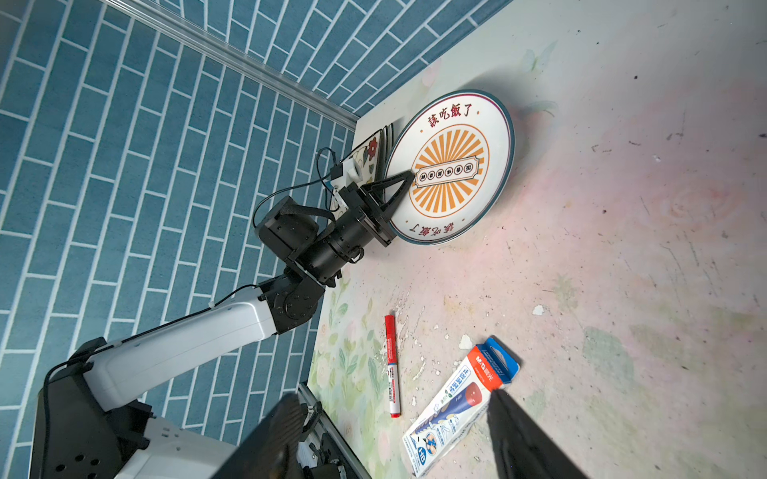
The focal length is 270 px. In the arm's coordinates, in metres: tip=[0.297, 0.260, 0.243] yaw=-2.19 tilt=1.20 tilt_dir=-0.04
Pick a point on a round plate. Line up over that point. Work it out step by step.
Round plate: pixel (454, 147)
Going straight down, the gripper lands at: (618, 389)
Gap right in the image ≈ -0.089 m
Gap up in the image ≈ 0.279 m
Image right, in the arm's axes = (cos(yaw), sin(yaw)) = (cos(-2.19), sin(-2.19)) = (-0.580, -0.814)
Image up, in the arm's axes = (-sin(yaw), cos(yaw)) = (0.814, -0.580)
Move = gap right × image right + gap up × image up = -0.089 × (-0.580, -0.814) + 0.279 × (0.814, -0.580) = (0.279, -0.089) m
Goal = tip + move = (0.297, 0.260) + (0.279, -0.089) = (0.576, 0.171) m
Distance to move = √(0.279² + (-0.089)²) = 0.293 m
Lined up before the move (within 0.02 m)? 0.293 ≥ 0.02, so no
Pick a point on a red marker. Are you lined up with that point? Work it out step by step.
Red marker: pixel (390, 318)
Going straight down, the gripper lands at: (618, 389)
Gap right in the image ≈ -0.292 m
Gap up in the image ≈ 0.099 m
Image right, in the arm's axes = (cos(yaw), sin(yaw)) = (cos(-2.19), sin(-2.19)) = (-0.580, -0.814)
Image up, in the arm's axes = (-sin(yaw), cos(yaw)) = (0.814, -0.580)
Move = gap right × image right + gap up × image up = -0.292 × (-0.580, -0.814) + 0.099 × (0.814, -0.580) = (0.250, 0.180) m
Goal = tip + move = (0.297, 0.260) + (0.250, 0.180) = (0.547, 0.440) m
Distance to move = √(0.250² + 0.180²) = 0.308 m
Lined up (within 0.02 m)? 0.308 ≥ 0.02, so no
